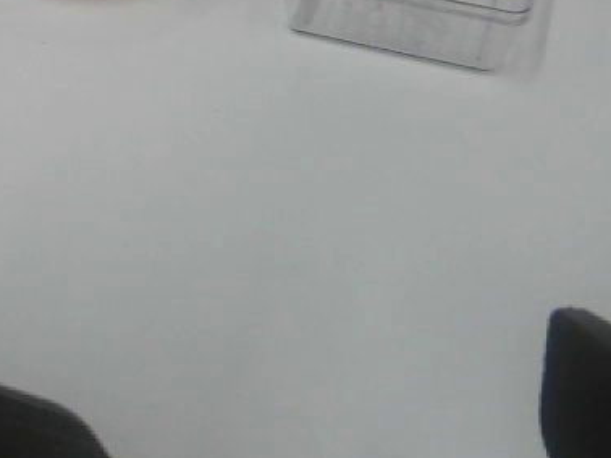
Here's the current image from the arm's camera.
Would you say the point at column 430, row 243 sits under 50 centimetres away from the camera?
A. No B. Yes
B.
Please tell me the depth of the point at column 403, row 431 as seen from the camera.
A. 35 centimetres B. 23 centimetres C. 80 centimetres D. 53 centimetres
A.
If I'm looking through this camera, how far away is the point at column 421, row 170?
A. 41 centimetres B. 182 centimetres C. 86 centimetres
A.
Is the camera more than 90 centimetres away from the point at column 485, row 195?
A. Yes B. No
B.
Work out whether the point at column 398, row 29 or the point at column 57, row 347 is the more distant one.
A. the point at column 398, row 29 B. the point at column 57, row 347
A.
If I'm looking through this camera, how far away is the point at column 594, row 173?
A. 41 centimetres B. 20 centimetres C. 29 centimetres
A.
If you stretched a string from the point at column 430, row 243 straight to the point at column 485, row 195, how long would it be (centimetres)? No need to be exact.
4 centimetres
